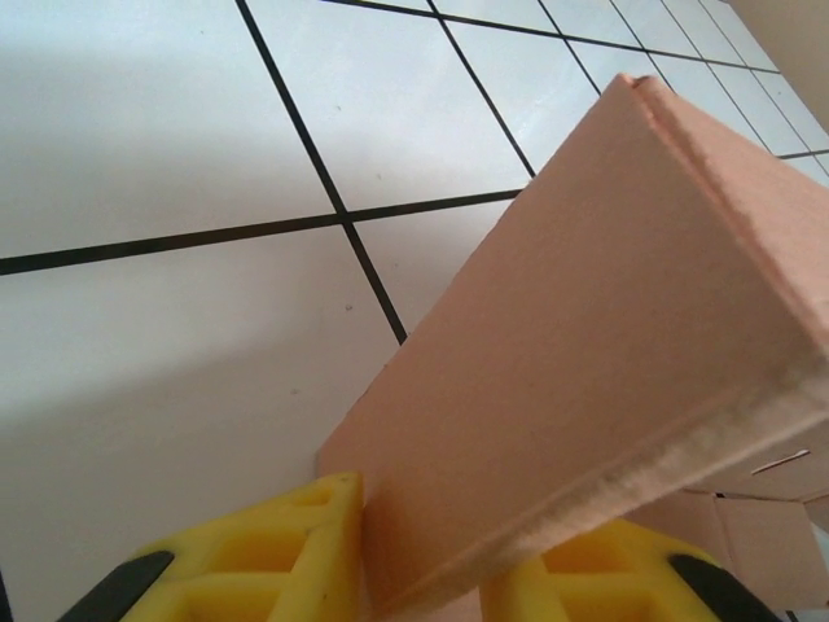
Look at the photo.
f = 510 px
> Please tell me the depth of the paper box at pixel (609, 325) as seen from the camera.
About 5.9 cm.
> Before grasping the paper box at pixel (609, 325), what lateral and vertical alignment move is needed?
Move 2.1 cm to the right and 4.5 cm up to align with the paper box at pixel (609, 325).
